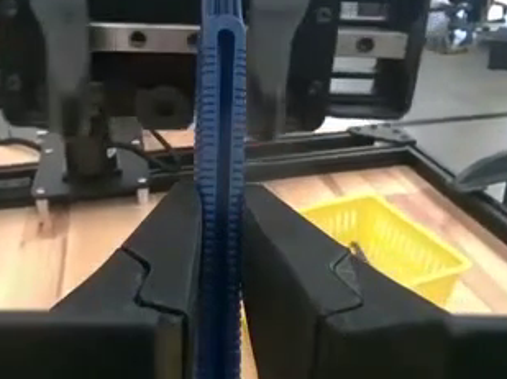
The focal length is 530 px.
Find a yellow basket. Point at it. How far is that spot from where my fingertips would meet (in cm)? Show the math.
Where the fingertips would meet: at (227, 204), depth ≈ 10.9 cm
Yellow basket: at (407, 255), depth ≈ 40.6 cm
Ahead = object depth − fingertip depth = 40.6 − 10.9 = 29.7 cm
Right of the fingertips ≈ 16.7 cm
Down from the fingertips ≈ 9.0 cm
Straight-line distance = √(ahead² + right² + down²) = √(29.7² + 16.7² + 9.0²) = 35.2 cm
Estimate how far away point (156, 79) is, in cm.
19.4
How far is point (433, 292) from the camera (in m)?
0.35
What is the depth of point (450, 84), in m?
3.66
